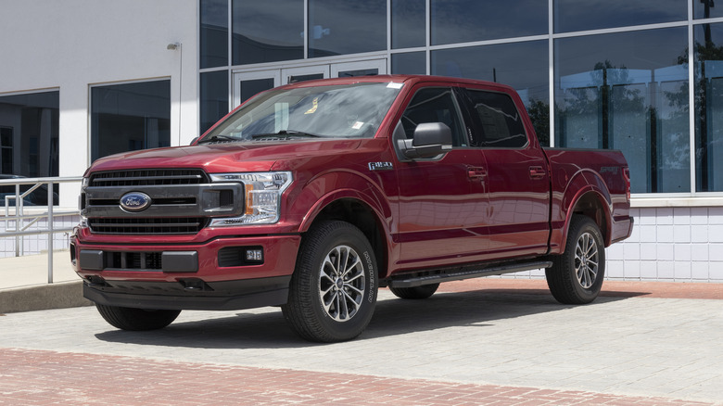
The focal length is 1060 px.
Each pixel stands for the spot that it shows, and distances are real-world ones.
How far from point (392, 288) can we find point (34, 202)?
42.1 ft

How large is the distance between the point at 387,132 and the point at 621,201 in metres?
4.00

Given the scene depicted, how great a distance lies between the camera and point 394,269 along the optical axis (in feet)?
27.5

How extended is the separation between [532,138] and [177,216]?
4079 mm

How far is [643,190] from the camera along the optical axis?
14.6 meters

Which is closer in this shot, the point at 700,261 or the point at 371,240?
the point at 371,240

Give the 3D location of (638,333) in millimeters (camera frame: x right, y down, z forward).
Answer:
(2185, 1028, 8375)

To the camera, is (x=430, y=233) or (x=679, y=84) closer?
(x=430, y=233)

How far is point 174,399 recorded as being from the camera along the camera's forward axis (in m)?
5.57

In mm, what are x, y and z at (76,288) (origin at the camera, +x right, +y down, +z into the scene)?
(-3059, 920, 11383)

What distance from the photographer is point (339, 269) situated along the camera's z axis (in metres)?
7.83

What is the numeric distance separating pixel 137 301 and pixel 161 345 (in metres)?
0.39

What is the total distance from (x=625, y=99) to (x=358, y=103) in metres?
6.94

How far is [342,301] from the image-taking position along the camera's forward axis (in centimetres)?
789

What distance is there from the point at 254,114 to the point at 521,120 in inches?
104

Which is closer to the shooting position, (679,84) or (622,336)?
(622,336)

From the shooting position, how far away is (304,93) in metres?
9.22

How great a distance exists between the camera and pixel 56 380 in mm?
6305

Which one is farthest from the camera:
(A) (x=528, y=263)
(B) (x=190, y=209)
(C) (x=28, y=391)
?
(A) (x=528, y=263)

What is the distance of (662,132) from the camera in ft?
47.3

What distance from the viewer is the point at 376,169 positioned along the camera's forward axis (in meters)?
8.13

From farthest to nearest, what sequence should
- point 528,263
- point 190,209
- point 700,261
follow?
point 700,261, point 528,263, point 190,209

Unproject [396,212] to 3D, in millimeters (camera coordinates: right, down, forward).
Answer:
(271, 76, 8281)
